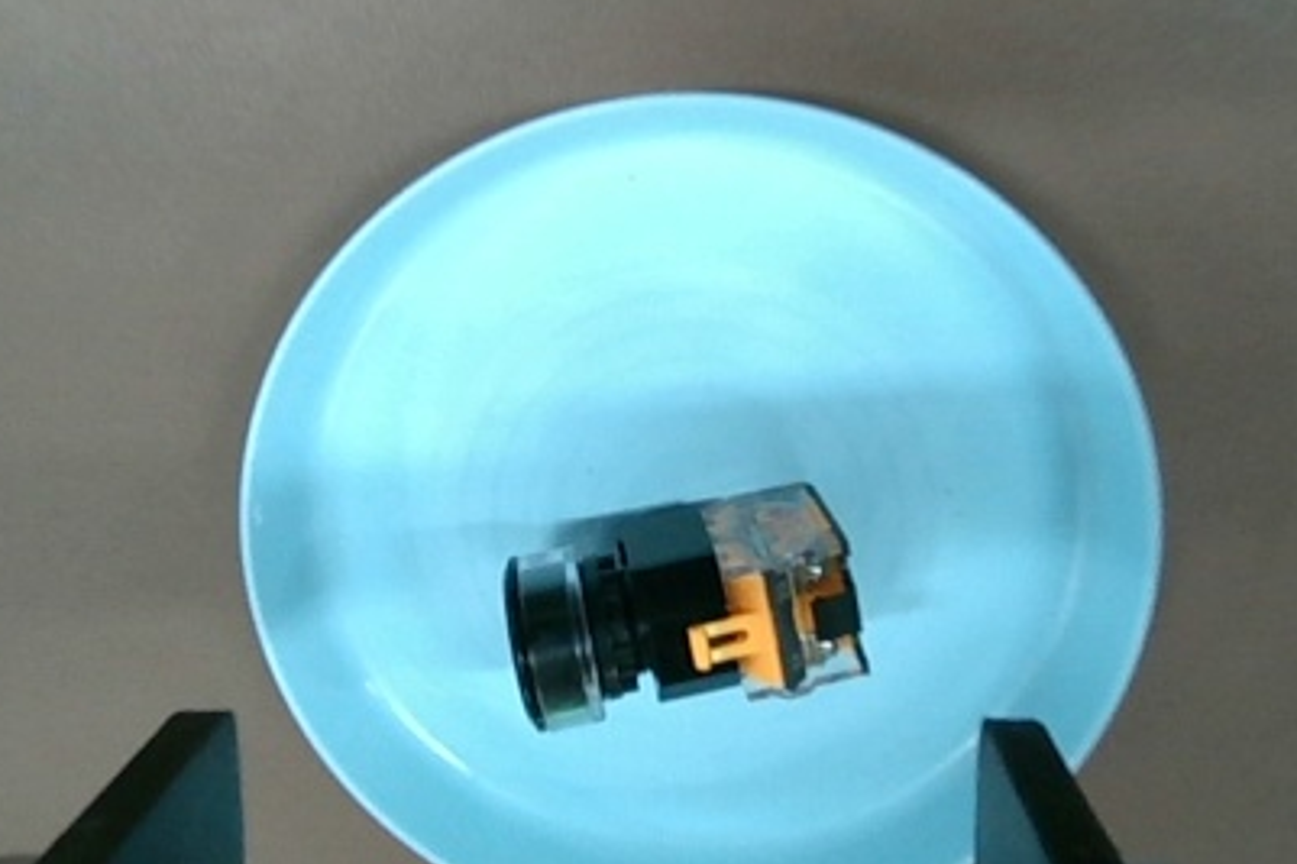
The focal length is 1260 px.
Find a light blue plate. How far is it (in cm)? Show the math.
Location: (687, 296)
Edge pixels: (379, 817), (1013, 215)
Apparent size = sqrt((1013 - 379)**2 + (817 - 215)**2) = 874 px
Real size ~ 18.4 cm
Distance = focal length * real size / apparent size = 1260 * 18.4 / 874 = 26.5 cm
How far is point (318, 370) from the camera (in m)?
0.254
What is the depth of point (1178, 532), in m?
0.272
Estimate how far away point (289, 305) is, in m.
0.264
